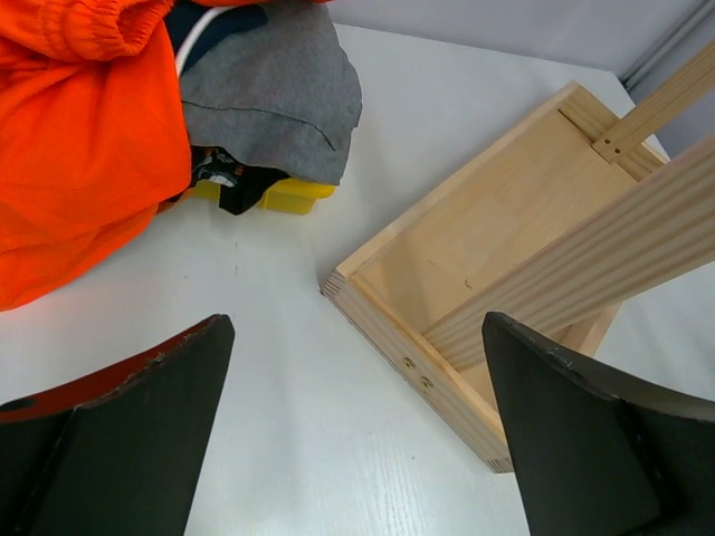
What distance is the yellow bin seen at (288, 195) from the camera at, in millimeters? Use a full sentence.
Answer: From the lens, the yellow bin seen at (288, 195) is about 424mm away.
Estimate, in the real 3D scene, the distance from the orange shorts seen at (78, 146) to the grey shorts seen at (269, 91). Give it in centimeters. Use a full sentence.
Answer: The direct distance between the orange shorts seen at (78, 146) and the grey shorts seen at (269, 91) works out to 13.1cm.
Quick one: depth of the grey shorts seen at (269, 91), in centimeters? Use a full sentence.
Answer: The grey shorts seen at (269, 91) is at a depth of 30.8cm.
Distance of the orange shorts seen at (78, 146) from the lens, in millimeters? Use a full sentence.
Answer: The distance between the lens and the orange shorts seen at (78, 146) is 279mm.
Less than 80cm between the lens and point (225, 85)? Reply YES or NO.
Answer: YES.
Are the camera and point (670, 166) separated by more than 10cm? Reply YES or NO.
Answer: YES.
